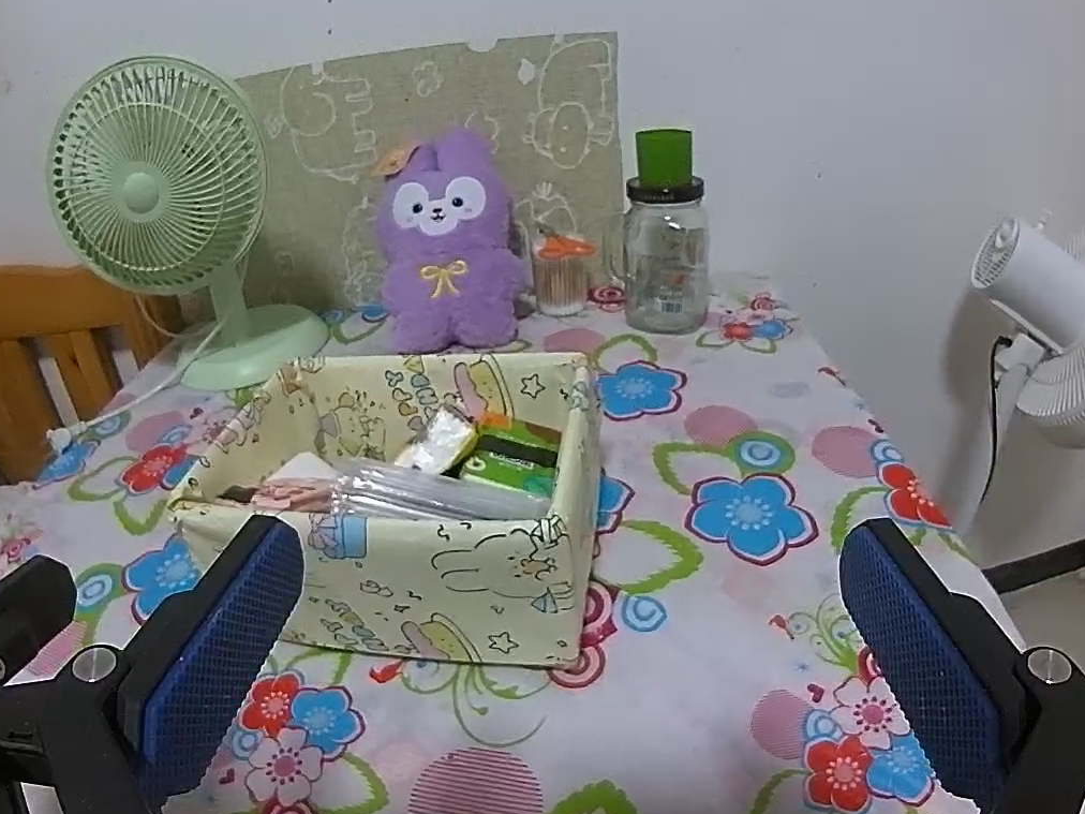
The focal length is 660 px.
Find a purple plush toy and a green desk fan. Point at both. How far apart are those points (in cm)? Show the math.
Purple plush toy: pixel (452, 271), depth ≈ 59.4 cm
Green desk fan: pixel (154, 169), depth ≈ 44.3 cm
Difference in the image plane ≈ 23.8 cm
Depth difference = 59.4 - 44.3 = 15.1 cm
Straight-line distance = sqrt(difference in the image plane^2 + depth difference^2) = sqrt(23.8^2 + 15.1^2) = 28.2 cm
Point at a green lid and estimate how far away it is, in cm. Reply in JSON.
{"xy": [660, 150], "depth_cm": 55.6}
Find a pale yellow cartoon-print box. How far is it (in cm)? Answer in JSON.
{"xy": [446, 591], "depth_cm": 26.3}
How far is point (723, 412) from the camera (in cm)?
48.9
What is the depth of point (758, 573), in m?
0.336
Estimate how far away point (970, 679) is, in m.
0.064
